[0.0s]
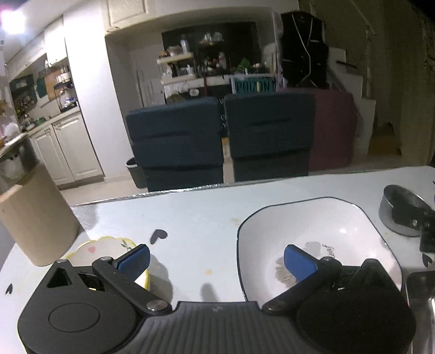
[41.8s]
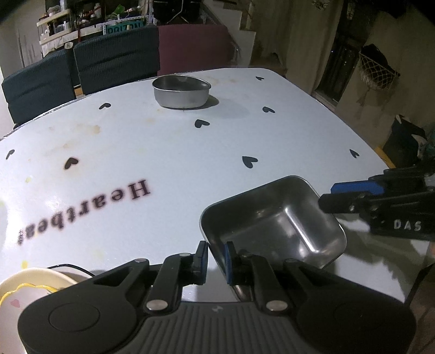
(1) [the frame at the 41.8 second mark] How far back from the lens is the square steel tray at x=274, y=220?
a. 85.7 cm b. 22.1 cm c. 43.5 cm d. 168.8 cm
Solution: b. 22.1 cm
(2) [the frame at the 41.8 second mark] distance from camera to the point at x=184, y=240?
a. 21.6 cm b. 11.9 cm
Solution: a. 21.6 cm
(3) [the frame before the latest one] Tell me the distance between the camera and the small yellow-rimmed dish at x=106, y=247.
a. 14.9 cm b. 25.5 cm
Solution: b. 25.5 cm
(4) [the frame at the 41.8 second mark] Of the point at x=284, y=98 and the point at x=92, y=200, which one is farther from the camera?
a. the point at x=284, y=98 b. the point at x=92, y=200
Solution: a. the point at x=284, y=98
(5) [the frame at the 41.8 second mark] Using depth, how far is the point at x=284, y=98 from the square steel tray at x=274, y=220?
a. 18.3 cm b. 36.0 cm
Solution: b. 36.0 cm
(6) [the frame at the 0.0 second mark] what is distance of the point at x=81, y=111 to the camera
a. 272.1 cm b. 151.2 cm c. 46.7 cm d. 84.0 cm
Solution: b. 151.2 cm
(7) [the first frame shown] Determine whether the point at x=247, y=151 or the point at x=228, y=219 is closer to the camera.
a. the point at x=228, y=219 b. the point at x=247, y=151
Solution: a. the point at x=228, y=219
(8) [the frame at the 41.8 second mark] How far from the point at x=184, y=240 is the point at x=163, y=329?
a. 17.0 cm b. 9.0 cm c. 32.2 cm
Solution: a. 17.0 cm
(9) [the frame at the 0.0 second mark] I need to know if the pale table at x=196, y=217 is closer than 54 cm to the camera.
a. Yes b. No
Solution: a. Yes
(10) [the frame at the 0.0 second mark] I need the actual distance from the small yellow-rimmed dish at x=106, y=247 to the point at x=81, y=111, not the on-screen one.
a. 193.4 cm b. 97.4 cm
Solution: a. 193.4 cm
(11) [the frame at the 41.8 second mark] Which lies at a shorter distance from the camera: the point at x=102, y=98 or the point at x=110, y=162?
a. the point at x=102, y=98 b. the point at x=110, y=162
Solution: b. the point at x=110, y=162
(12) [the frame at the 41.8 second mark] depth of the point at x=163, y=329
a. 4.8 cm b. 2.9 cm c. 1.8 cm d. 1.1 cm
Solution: a. 4.8 cm
